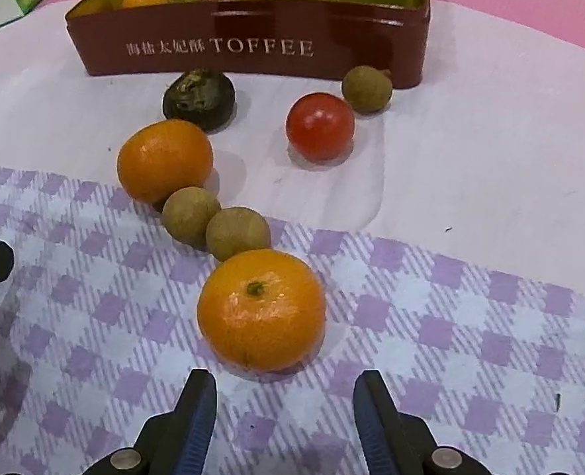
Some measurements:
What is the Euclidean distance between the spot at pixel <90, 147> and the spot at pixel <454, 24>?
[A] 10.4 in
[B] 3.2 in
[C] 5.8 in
[A] 10.4 in
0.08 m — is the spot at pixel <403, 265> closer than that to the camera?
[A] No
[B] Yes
[A] No
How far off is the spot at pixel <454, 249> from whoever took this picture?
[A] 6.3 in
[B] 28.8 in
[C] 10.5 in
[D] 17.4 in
[A] 6.3 in
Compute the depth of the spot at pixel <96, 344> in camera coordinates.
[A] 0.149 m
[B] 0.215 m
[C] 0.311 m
[A] 0.149 m
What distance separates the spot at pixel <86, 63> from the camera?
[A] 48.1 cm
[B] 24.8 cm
[B] 24.8 cm
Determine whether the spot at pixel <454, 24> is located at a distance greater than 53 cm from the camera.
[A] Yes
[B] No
[B] No
